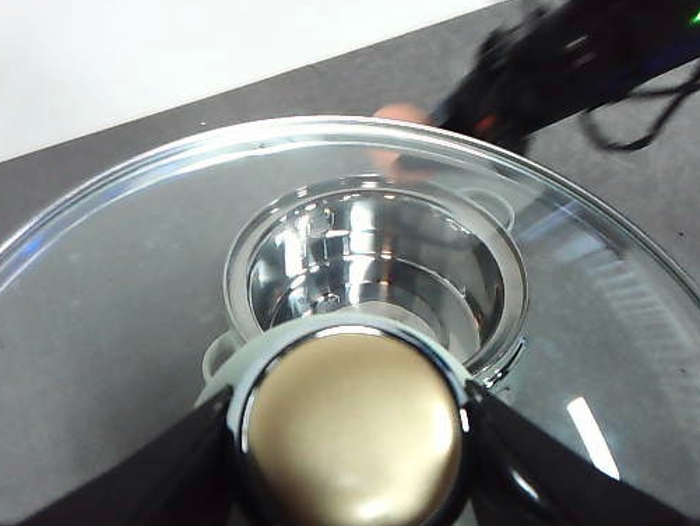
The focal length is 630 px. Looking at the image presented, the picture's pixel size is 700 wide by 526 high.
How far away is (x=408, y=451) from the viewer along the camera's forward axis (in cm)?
10.3

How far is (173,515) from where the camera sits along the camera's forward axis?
0.089 m

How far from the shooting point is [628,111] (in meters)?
0.865

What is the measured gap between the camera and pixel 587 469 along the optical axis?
0.092 m

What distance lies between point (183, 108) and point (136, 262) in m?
0.287

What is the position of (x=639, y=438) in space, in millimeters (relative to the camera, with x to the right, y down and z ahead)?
(248, 151, 544)

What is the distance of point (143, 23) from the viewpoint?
0.776 metres

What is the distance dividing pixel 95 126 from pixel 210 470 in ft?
2.693

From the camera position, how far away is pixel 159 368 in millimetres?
591

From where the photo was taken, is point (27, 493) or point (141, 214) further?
point (141, 214)

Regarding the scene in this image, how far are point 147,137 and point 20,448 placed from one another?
17.08 inches

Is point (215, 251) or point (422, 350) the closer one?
point (422, 350)

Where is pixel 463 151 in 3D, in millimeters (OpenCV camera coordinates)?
(41, -40, 231)

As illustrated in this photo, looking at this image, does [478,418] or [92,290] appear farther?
[92,290]

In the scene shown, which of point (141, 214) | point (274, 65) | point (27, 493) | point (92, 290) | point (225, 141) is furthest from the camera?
point (274, 65)

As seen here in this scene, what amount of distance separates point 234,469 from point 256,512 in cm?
1.1

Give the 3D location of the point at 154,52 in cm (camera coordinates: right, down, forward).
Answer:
(-24.7, -26.6, 80.9)

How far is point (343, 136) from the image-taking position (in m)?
0.233

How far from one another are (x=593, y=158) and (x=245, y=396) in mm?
773

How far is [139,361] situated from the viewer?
1.956ft

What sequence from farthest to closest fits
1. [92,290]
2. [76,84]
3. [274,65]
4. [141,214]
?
[274,65]
[76,84]
[141,214]
[92,290]

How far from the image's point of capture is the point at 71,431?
1.797 ft

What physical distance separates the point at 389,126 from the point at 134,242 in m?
0.535
